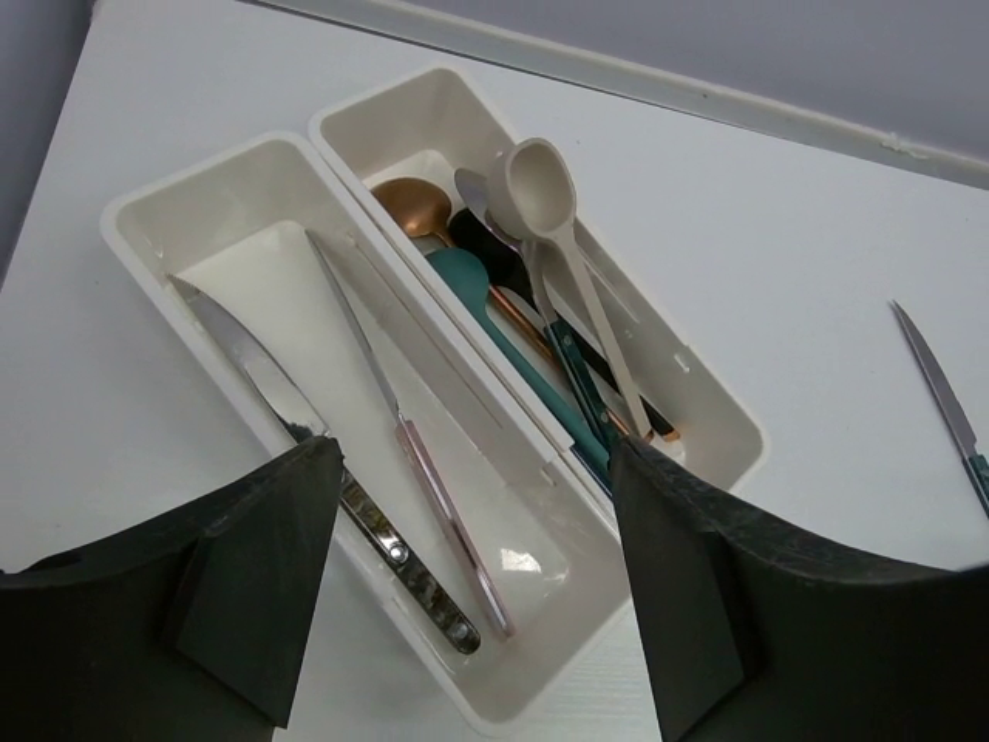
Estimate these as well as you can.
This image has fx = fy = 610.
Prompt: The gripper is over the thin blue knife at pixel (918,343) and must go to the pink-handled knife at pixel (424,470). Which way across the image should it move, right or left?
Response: left

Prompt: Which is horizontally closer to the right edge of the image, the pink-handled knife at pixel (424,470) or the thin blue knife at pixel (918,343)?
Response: the thin blue knife

